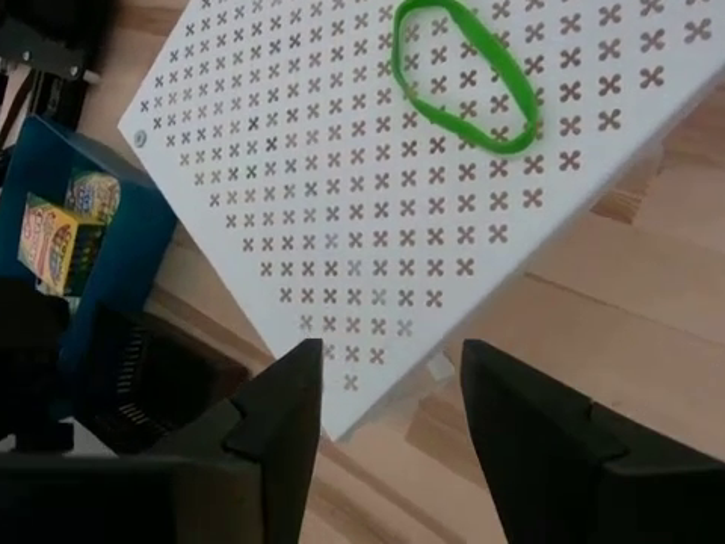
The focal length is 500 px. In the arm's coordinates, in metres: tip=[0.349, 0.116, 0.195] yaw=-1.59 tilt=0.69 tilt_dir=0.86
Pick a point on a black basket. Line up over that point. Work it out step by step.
Black basket: pixel (159, 377)
Where the gripper would land: (559, 325)
Gap right in the picture ≈ -0.335 m
Gap up in the picture ≈ -0.053 m
Picture right, in the arm's axes = (cos(yaw), sin(yaw)) = (cos(-1.59), sin(-1.59)) = (-0.019, -1.000)
Picture up, in the arm's axes = (-sin(yaw), cos(yaw)) = (1.000, -0.019)
Move = gap right * picture right + gap up * picture up = -0.335 * (-0.019, -1.000) + (-0.053) * (1.000, -0.019) = (-0.047, 0.336) m
Goal = tip + move = (0.349, 0.116) + (-0.047, 0.336) = (0.302, 0.452) m
Length of the move = sqrt((-0.047)^2 + 0.336^2) = 0.339 m
Lined up already (within 0.02 m)? 0.339 >= 0.02, so no
